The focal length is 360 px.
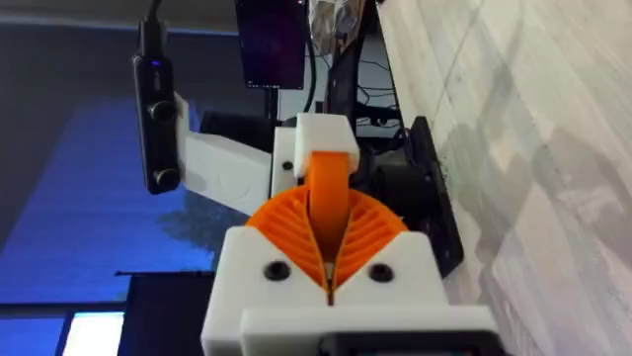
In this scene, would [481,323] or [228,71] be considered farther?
[228,71]

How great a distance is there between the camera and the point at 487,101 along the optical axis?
1.096ft

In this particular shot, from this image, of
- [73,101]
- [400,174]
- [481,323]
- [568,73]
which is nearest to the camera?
[481,323]

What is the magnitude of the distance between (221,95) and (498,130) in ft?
10.162

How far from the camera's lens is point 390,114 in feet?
3.377

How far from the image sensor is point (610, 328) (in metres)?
0.204

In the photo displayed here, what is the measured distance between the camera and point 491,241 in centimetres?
32.2

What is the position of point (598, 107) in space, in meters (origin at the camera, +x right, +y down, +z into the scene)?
(0.167, -0.039, 0.216)

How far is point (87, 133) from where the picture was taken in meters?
2.797

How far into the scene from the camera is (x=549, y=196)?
25.3cm

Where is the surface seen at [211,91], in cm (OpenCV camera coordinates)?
(-95.4, -71.2, 317.5)

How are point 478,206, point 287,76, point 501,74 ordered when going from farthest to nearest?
point 287,76, point 478,206, point 501,74

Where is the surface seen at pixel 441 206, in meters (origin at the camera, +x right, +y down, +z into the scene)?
(0.134, 0.037, 0.399)

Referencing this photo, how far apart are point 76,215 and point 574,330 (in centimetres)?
292.8

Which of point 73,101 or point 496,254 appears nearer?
point 496,254

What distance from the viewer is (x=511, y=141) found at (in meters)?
0.298

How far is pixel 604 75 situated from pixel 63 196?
10.063 ft

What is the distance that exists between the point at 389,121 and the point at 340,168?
943mm

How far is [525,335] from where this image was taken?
0.274 meters

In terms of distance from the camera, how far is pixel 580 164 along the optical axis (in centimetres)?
22.8

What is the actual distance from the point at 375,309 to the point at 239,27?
1816 mm

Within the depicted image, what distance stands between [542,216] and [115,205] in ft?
9.268

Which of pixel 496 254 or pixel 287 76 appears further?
pixel 287 76
